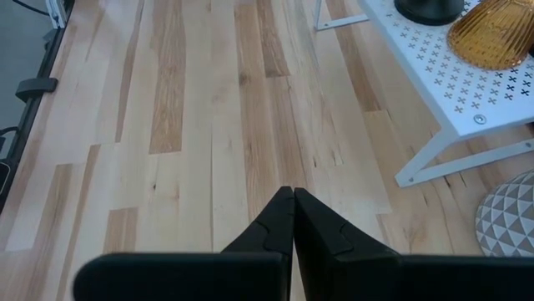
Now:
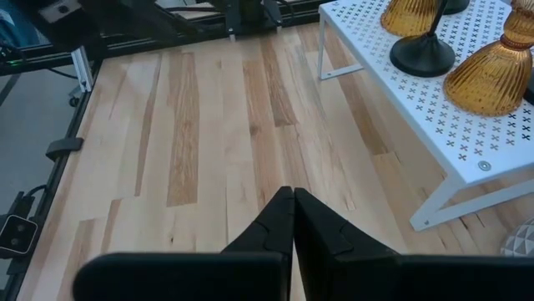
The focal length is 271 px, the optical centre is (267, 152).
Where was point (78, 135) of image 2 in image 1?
[52, 76]
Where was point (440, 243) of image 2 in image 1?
[423, 200]
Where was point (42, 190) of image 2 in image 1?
[14, 131]
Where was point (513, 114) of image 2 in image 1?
[515, 69]
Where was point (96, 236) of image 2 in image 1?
[74, 180]
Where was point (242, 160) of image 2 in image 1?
[229, 110]
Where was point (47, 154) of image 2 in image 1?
[17, 94]
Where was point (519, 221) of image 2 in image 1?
[499, 181]
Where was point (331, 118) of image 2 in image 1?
[325, 71]
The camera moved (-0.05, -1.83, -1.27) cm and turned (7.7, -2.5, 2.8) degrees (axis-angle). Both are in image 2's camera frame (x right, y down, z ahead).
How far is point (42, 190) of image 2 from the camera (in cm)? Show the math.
Same point in image 1: (14, 131)
Lens distortion: small
Without the rotation = (14, 131) rotated by (-7.7, 2.5, -2.8) degrees = (35, 179)
Shift in y = 179 − 190 = -11 px
Pixels from centre = 179 − 152 = 27 px
Depth = (focal length × move down − pixels from centre × move ahead) / shift = (271 × (-1.83) − 27 × (-1.27)) / (-11) = (-495.93 − (-34.29)) / (-11) = -461.64 / (-11) = 42.0 cm
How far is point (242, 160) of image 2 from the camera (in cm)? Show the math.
Same point in image 1: (229, 110)
Lens distortion: small
Without the rotation = (229, 110) rotated by (-7.7, 2.5, -2.8) degrees = (240, 148)
Shift in y = 148 − 160 = -12 px
Pixels from centre = 148 − 152 = -4 px
Depth = (focal length × move down − pixels from centre × move ahead) / shift = (271 × (-1.83) − (-4) × (-1.27)) / (-12) = (-495.93 − 5.08) / (-12) = -501.01 / (-12) = 41.8 cm
